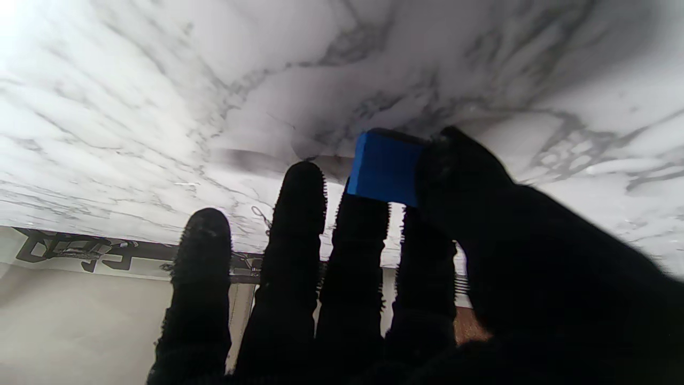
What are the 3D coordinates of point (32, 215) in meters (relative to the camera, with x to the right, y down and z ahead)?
(-0.331, 0.021, 0.315)

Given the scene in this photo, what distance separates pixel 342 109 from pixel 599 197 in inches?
5.07

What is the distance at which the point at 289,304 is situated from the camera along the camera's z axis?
10.2 centimetres

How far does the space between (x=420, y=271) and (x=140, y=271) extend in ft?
1.904

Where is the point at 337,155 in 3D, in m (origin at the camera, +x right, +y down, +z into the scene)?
(0.001, -0.015, 0.110)

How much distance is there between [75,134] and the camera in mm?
110

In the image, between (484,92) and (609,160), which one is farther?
(609,160)

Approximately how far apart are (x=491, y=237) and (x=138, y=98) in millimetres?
99

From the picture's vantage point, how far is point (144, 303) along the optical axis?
530 mm

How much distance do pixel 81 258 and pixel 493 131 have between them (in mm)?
675

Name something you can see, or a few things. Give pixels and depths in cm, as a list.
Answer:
- blue domino [385, 169]: 10.1 cm

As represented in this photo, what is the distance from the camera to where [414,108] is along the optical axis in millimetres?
78

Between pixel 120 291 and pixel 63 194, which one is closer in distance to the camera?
pixel 63 194

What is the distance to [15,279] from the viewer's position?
490 millimetres

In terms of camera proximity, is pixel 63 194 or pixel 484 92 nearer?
pixel 484 92

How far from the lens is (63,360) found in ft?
1.545

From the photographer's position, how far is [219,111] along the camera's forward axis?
86 mm

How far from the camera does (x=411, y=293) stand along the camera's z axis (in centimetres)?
11.6
